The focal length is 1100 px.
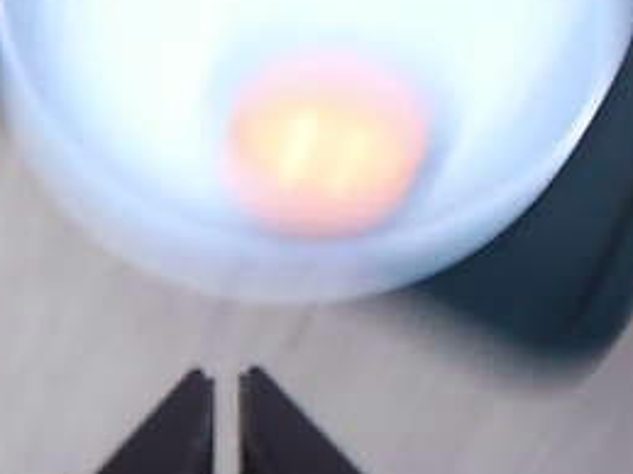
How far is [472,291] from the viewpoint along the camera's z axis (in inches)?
13.77

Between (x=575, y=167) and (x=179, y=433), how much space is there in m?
0.277

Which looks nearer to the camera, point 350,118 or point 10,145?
point 350,118

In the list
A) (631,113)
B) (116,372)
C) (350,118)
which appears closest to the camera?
(350,118)

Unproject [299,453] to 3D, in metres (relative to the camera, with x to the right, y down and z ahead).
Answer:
(-0.002, 0.020, 0.103)

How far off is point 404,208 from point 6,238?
0.128 metres

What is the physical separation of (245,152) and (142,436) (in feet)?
0.713

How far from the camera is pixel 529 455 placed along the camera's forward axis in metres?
0.342

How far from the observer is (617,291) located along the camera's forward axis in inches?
13.77

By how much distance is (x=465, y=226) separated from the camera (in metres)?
0.328

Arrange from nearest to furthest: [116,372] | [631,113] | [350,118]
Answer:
[350,118] → [116,372] → [631,113]

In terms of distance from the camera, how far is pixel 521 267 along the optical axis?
35.3 cm

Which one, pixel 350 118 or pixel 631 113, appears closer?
pixel 350 118

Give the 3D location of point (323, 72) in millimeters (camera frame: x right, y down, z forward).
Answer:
(3, -53, 355)

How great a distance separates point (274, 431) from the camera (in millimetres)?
107

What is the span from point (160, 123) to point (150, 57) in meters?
0.024

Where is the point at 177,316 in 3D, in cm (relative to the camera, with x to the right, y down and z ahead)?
(-4.4, 2.5, 34.9)

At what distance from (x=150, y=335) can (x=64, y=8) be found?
0.373ft

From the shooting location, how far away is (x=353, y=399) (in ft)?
1.131

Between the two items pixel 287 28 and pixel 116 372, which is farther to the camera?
pixel 287 28

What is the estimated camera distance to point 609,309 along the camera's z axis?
349mm

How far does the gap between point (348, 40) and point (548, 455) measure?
0.474 ft

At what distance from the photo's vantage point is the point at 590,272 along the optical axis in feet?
1.154
